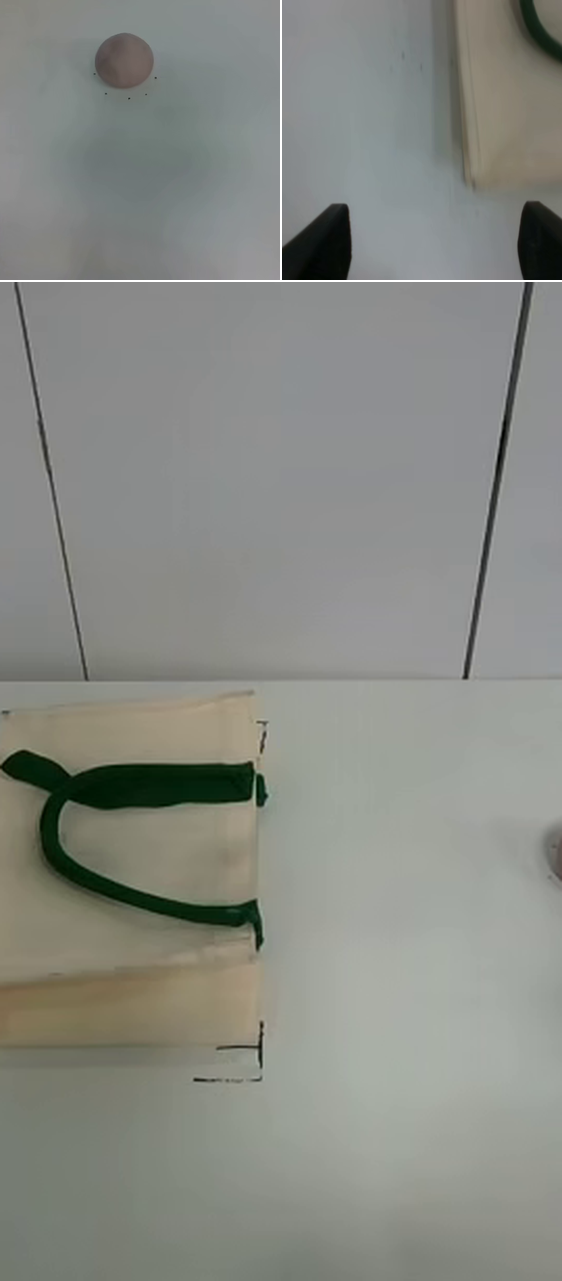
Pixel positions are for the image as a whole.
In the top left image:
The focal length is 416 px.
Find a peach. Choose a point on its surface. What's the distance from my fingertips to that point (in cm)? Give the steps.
Where the fingertips would meet: pixel (153, 223), depth ~ 12.0 cm
Peach: pixel (123, 60), depth ~ 47.6 cm
Ahead = object depth - fingertip depth = 47.6 - 12.0 = 35.6 cm
Right of the fingertips ~ -2.0 cm
Down from the fingertips ~ -9.4 cm
Distance = sqrt(ahead**2 + right**2 + down**2) = sqrt(35.6**2 + (-2.0)**2 + (-9.4)**2) = 36.9 cm
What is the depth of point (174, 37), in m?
0.566
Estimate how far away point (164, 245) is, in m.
0.376
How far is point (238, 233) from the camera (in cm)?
38.1
